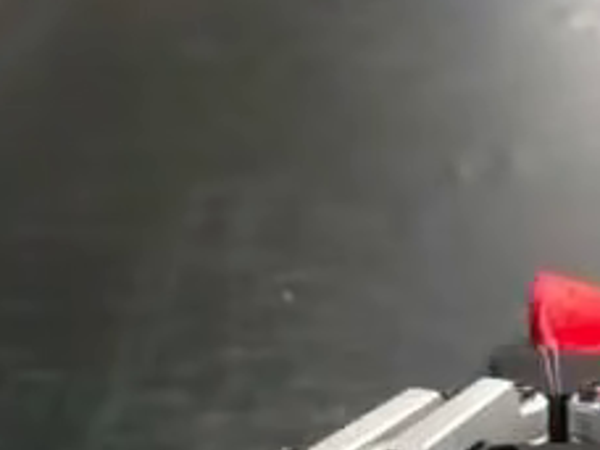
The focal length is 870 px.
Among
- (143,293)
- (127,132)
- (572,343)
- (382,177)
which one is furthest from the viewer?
(127,132)

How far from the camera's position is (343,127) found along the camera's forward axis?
0.35 meters

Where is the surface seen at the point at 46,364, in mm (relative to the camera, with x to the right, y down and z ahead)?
(-68, 38, 268)

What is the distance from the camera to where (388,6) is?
0.44m

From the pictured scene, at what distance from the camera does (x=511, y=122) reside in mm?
342

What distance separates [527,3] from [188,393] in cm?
27.7

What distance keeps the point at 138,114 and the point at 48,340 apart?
126mm

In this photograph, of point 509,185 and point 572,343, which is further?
point 509,185

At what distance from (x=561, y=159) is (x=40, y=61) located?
23.9 centimetres

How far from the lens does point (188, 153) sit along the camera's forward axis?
34.8cm

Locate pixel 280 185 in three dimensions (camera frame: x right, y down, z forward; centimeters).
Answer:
(-0.6, -1.5, 32.4)

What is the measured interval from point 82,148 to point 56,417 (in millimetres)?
133

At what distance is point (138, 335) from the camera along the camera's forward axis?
10.73 inches

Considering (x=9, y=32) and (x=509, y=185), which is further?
(x=9, y=32)

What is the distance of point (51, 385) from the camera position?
261mm

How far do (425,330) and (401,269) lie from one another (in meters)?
0.03

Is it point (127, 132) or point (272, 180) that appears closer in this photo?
point (272, 180)

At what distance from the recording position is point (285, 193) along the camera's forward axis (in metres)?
0.32

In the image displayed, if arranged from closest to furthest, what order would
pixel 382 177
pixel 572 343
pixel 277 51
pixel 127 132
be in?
1. pixel 572 343
2. pixel 382 177
3. pixel 127 132
4. pixel 277 51

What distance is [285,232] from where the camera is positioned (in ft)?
0.99

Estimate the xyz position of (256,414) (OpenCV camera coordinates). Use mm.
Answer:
(-10, 50, 243)

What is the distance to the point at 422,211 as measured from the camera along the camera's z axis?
303mm

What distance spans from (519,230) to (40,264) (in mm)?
155
